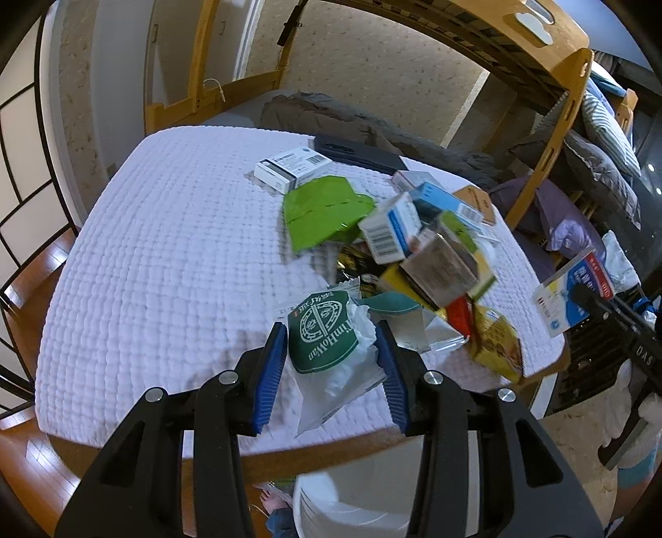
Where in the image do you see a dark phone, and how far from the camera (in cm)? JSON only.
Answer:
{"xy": [352, 151], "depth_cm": 36.3}

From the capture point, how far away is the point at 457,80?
1621 mm

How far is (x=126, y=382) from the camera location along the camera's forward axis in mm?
117

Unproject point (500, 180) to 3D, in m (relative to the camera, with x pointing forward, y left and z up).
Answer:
(1.343, -1.153, 0.602)

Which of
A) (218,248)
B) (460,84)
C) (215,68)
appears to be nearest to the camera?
(218,248)

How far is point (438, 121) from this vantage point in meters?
1.992

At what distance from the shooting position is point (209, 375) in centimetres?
14.4

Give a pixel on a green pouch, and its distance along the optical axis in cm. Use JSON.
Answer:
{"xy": [323, 211], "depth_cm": 22.5}

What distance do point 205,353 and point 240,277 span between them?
68 millimetres

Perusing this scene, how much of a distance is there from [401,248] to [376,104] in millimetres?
2419

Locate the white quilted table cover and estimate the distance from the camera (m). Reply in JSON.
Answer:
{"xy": [166, 256], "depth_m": 0.183}

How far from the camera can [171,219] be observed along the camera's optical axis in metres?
0.207

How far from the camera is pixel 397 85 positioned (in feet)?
5.997

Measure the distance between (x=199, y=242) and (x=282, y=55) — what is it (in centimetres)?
234.8

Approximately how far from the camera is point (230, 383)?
0.072 meters

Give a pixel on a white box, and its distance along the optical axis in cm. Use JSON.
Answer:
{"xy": [290, 165], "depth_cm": 28.0}

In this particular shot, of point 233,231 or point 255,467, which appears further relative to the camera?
point 233,231

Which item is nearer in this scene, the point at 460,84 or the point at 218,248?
the point at 218,248

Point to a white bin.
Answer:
(352, 505)

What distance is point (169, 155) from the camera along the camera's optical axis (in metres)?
0.264

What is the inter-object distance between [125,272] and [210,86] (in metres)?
1.414

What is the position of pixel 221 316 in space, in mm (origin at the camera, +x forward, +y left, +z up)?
(171, 78, -33)
